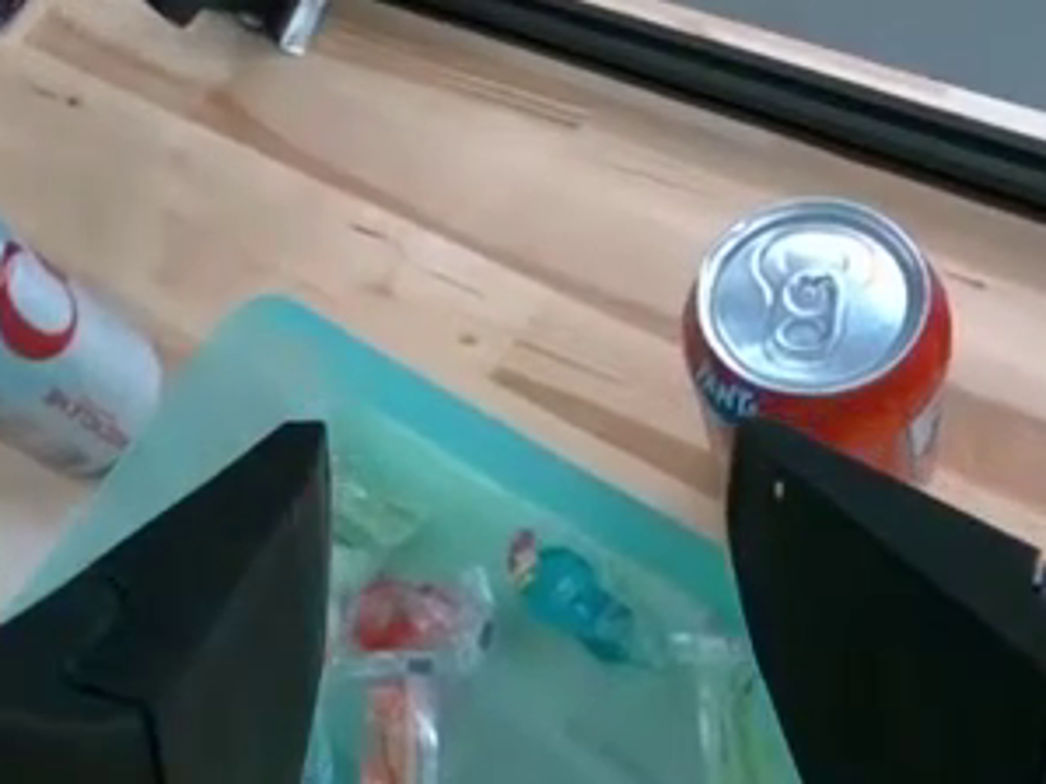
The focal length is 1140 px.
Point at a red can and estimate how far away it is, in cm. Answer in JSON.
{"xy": [820, 344], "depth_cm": 26.9}
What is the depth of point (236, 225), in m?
0.507
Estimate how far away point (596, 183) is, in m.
0.458
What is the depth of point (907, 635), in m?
0.073
